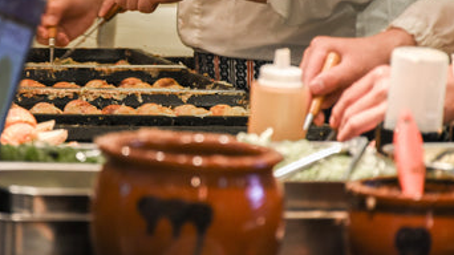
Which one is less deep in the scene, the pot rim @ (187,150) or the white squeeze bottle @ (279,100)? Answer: The pot rim.
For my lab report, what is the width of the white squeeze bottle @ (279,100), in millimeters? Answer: 85 mm.
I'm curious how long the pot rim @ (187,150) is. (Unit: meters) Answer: 0.21 m.
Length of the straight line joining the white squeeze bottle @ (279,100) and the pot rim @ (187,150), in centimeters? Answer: 50 cm.
